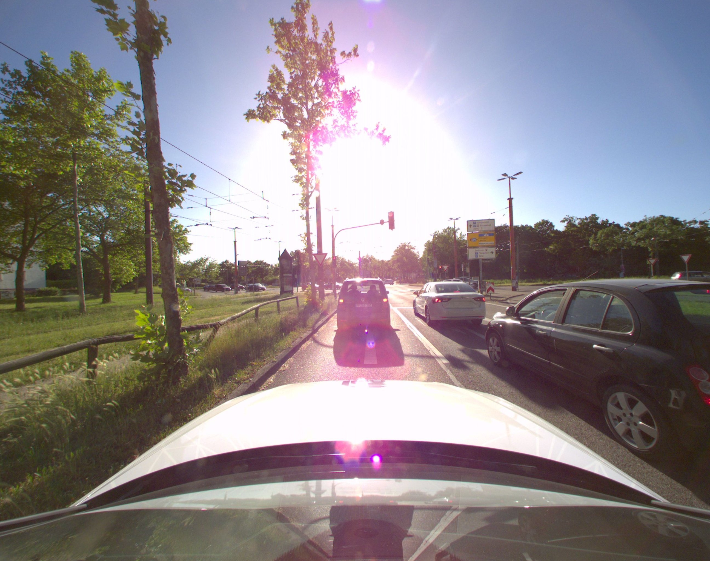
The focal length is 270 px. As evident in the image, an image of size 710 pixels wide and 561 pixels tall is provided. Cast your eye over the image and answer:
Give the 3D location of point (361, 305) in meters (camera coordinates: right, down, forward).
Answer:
(0.04, 0.79, 8.03)

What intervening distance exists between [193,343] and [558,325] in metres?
4.83

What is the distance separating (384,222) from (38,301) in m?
38.7

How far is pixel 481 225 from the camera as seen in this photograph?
2207 cm

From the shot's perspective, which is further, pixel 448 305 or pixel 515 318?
pixel 448 305

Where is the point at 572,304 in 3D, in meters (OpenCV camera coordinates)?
(2.61, 0.31, 3.27)

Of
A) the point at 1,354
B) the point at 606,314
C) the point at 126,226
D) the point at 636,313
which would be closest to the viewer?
the point at 636,313

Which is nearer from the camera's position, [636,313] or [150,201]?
[636,313]

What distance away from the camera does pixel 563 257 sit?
61947 mm

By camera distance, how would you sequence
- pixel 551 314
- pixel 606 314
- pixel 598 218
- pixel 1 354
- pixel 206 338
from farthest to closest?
pixel 598 218, pixel 1 354, pixel 206 338, pixel 551 314, pixel 606 314

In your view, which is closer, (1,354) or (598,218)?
(1,354)

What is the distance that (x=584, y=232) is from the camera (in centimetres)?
6046

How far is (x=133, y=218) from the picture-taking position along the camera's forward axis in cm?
2134

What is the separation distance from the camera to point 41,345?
6.66 m

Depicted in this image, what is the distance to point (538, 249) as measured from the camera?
58495 millimetres

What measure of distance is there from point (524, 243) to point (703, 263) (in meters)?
30.2

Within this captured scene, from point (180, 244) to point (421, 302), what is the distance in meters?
28.5

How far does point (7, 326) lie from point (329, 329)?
10787 millimetres

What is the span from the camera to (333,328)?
850 cm

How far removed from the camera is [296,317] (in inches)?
352

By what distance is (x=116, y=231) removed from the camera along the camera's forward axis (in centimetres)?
2617

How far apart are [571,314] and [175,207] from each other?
18.1 ft

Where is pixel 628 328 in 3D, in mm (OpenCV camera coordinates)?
(2500, 452, 2474)
